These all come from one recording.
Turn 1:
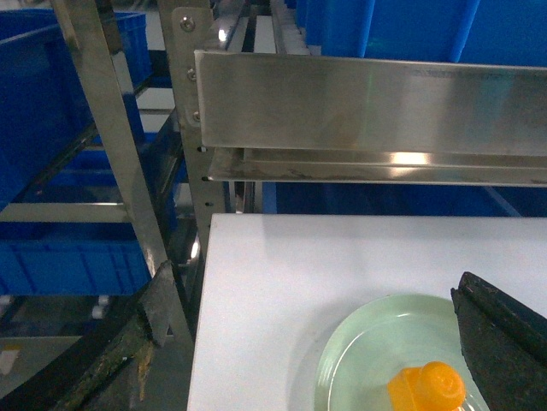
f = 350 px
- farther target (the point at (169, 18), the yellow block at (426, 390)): the point at (169, 18)
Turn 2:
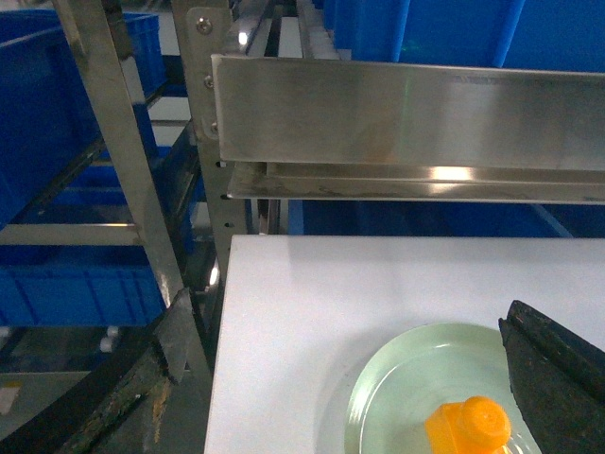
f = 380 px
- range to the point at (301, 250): 35.6 cm
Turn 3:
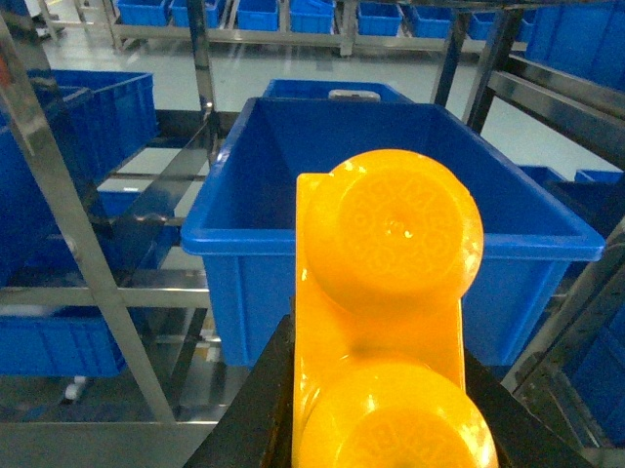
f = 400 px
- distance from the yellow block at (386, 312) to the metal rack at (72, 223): 47.8 cm
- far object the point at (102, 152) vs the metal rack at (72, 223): the point at (102, 152)
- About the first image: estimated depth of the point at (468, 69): 23.6 cm
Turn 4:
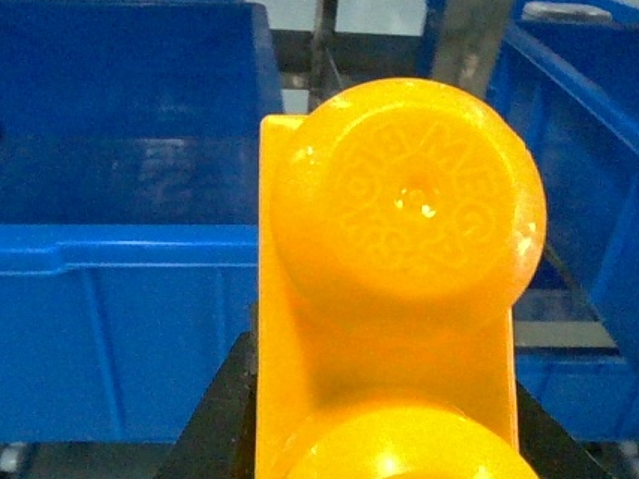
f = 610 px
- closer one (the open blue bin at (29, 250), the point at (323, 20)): the open blue bin at (29, 250)
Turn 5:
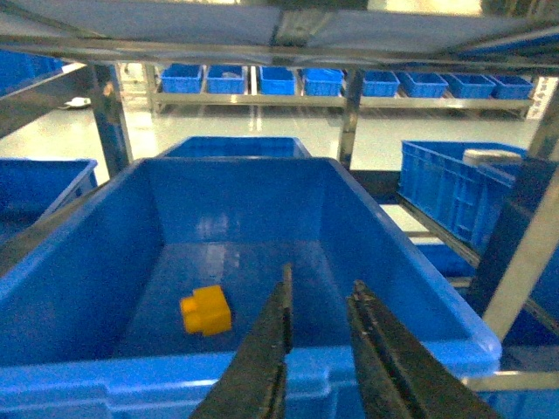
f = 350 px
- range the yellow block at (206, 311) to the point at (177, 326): 5.4 cm
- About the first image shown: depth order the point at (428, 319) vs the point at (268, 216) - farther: the point at (268, 216)
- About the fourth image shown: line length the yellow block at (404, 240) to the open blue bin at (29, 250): 25.4 cm
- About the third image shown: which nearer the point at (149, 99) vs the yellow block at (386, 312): the yellow block at (386, 312)
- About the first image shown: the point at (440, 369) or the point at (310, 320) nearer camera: the point at (440, 369)
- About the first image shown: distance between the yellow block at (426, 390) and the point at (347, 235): 17.6 cm
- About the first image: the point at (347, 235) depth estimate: 35.5 cm
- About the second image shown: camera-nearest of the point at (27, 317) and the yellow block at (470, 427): the yellow block at (470, 427)
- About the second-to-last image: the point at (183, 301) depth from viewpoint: 31.1 cm
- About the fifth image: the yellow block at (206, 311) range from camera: 45.9 cm
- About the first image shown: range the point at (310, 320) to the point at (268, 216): 12.2 cm
